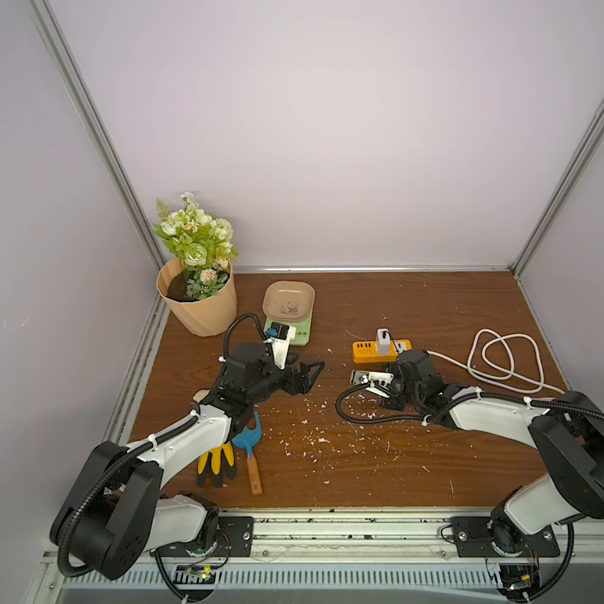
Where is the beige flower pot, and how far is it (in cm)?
(203, 297), 92.1 cm
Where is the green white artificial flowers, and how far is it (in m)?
(202, 245), 0.918 m
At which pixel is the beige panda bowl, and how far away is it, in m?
(283, 301), 1.103 m
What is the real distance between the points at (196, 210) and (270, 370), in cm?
46.0
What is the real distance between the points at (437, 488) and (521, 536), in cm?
20.0
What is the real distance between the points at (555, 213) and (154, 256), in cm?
121.0
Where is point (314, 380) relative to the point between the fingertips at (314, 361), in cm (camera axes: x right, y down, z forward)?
0.1, 3.2, -6.6
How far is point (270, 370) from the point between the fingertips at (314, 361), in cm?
12.8
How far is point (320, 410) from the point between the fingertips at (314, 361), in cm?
15.6
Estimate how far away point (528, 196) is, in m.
1.049
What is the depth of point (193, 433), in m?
0.550
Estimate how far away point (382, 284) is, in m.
1.203
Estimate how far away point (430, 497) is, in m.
0.803
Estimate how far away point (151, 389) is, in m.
0.982
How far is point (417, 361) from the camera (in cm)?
70.8
